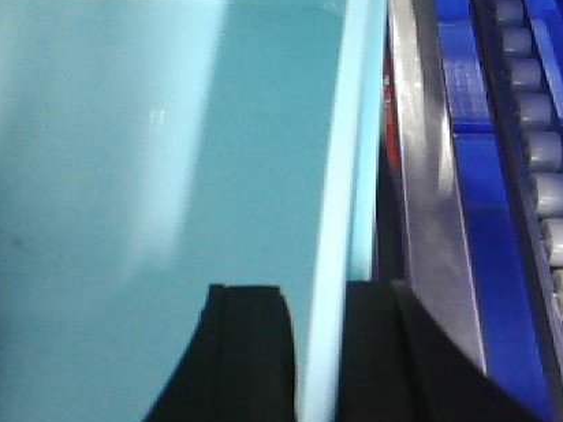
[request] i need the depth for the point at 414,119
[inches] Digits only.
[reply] 16.5
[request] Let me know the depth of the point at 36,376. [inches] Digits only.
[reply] 8.1
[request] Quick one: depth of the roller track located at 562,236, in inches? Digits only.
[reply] 17.0
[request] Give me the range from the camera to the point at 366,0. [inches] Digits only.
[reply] 5.4
